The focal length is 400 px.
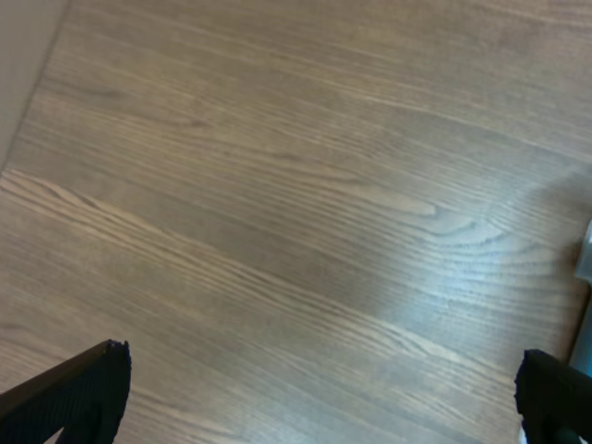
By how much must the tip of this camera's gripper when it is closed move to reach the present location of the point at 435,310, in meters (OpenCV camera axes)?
(0.131, 0.051, 0.285)

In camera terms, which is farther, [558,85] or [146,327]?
[146,327]

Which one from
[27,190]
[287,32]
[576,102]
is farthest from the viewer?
[27,190]

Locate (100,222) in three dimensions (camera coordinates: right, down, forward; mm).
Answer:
(-218, 1, 461)

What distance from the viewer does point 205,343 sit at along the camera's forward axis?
424 mm

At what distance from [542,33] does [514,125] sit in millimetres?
96

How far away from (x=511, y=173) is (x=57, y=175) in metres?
0.494

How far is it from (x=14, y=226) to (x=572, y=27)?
2.100 feet

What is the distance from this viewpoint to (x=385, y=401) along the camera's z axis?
382mm

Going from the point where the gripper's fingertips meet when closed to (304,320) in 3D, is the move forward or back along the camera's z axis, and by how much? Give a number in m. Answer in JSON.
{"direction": "forward", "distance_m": 0.310}

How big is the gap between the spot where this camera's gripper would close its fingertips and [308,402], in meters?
0.335

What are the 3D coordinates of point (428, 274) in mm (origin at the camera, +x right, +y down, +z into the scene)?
(130, 51, 384)

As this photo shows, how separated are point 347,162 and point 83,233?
306mm

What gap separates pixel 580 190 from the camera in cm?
36.1

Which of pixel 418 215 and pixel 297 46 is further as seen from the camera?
pixel 297 46

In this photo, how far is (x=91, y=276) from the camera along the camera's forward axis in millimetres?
457

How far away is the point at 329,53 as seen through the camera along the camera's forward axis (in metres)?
0.424

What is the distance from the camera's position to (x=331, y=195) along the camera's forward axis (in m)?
0.410

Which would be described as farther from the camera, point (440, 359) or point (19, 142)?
point (19, 142)

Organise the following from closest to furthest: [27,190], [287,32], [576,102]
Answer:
[576,102] < [287,32] < [27,190]

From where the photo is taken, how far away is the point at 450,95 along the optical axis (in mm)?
393

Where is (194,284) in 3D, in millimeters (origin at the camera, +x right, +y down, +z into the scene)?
(-107, 66, 432)

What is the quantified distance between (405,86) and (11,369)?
0.533 meters

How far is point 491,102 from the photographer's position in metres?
0.384

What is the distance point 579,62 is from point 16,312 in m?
0.656

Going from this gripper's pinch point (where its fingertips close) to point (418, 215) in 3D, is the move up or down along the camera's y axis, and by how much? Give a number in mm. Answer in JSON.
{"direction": "up", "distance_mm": 41}

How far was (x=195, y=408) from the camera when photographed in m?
0.420
